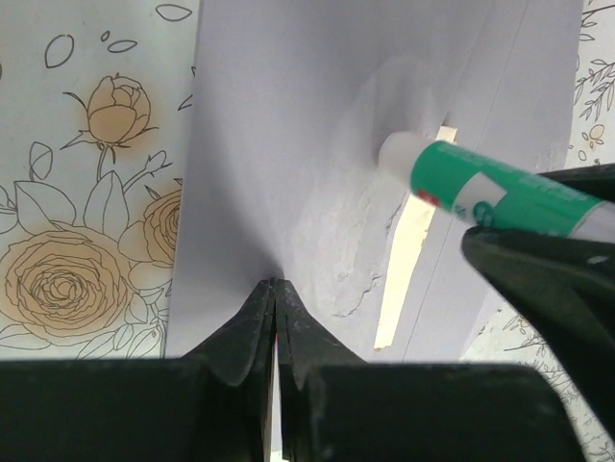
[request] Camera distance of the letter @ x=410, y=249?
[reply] 17.2cm.
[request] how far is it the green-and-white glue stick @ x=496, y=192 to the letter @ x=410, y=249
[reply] 6.5cm.
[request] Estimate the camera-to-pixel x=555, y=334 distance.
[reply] 10.3cm.
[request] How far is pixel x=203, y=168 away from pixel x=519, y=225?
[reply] 8.9cm.
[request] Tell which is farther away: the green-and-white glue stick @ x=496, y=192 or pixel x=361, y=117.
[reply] Pixel x=361, y=117.
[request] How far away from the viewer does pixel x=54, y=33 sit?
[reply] 9.9cm.
